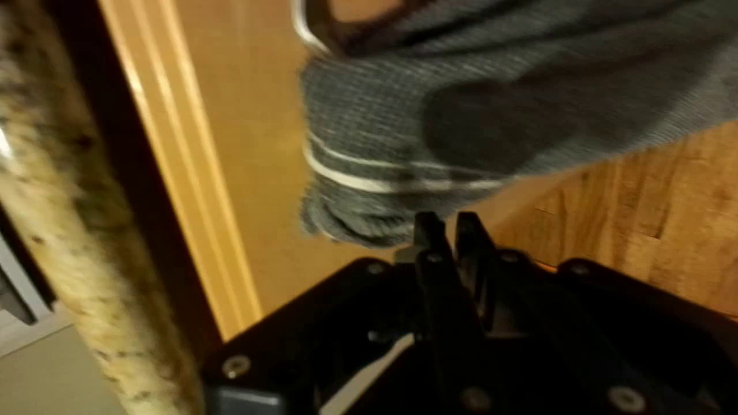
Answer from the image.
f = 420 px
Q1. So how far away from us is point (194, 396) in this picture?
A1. I'd say 0.077 m.

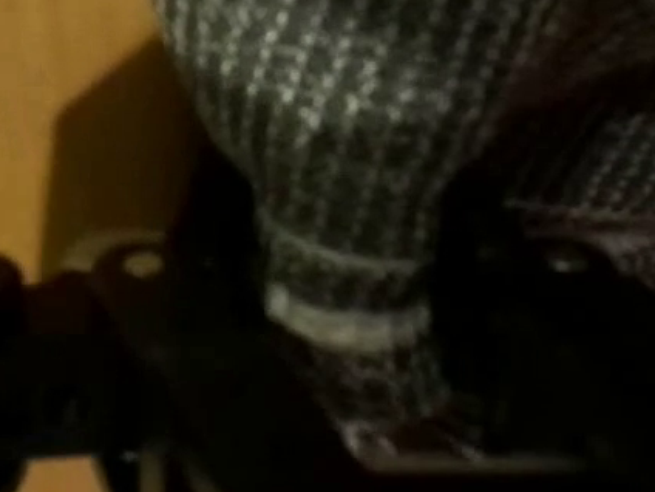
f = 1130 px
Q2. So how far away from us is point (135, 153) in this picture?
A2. I'd say 0.152 m.

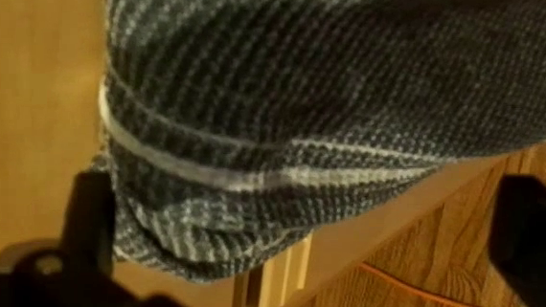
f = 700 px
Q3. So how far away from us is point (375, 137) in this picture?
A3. I'd say 0.196 m.

